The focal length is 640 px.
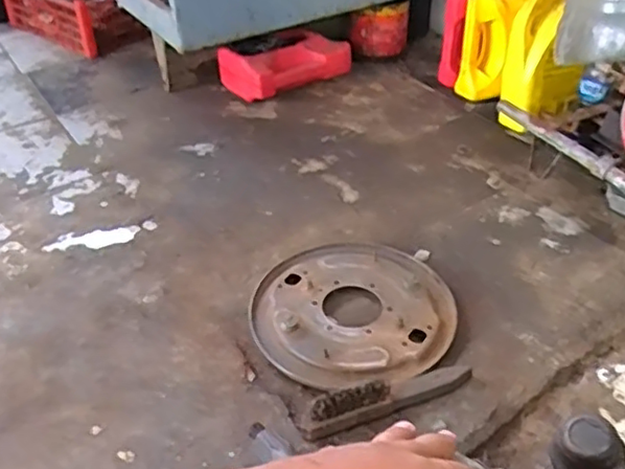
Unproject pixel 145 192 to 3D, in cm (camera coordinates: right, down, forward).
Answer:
(-30.8, -7.8, 118.8)

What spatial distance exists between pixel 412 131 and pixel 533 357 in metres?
0.599

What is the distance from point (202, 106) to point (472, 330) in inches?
30.36

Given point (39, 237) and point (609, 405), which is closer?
point (609, 405)

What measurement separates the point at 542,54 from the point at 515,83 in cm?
7.7

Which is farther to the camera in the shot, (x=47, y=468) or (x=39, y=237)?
(x=39, y=237)

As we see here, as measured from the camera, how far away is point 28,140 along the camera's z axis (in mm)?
1286

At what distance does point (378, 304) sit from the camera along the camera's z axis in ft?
3.128

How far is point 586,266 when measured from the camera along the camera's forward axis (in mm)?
1018

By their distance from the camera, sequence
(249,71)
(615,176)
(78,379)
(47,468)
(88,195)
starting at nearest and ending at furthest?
(47,468) → (78,379) → (615,176) → (88,195) → (249,71)

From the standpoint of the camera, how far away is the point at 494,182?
3.921 feet

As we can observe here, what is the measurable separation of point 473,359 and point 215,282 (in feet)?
1.350

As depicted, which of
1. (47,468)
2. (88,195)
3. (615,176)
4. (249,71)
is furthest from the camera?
(249,71)

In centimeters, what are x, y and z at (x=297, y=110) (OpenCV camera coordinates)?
(-3.2, -26.4, 137.2)

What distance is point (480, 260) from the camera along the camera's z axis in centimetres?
104.4

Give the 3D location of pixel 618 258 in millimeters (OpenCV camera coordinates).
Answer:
(487, 37, 1025)

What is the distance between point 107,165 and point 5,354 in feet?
1.503

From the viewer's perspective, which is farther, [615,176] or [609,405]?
[615,176]

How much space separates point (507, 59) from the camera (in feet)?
4.111

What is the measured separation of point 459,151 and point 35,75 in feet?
3.164

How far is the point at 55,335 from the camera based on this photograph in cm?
92.2

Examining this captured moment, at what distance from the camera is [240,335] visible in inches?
36.91

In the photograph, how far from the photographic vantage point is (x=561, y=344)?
90.1 cm
